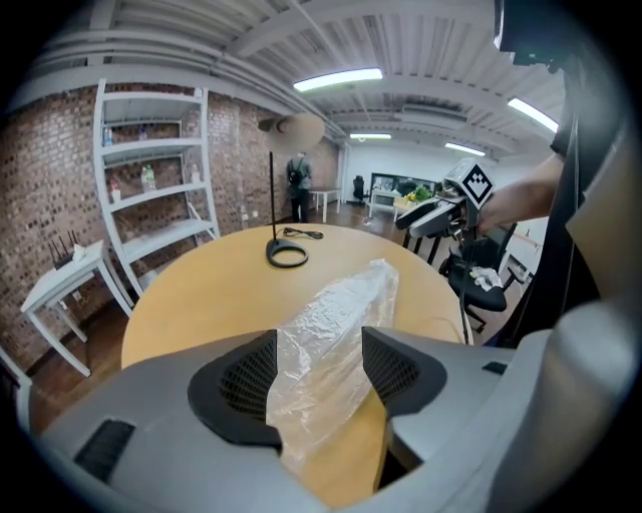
- distance camera to the surface at x=442, y=184: 0.8 feet
- the surface at x=327, y=135 distance from lens: 14.0 feet
- the bag at x=341, y=312 compared to the surface at x=387, y=213, nearer: the bag at x=341, y=312
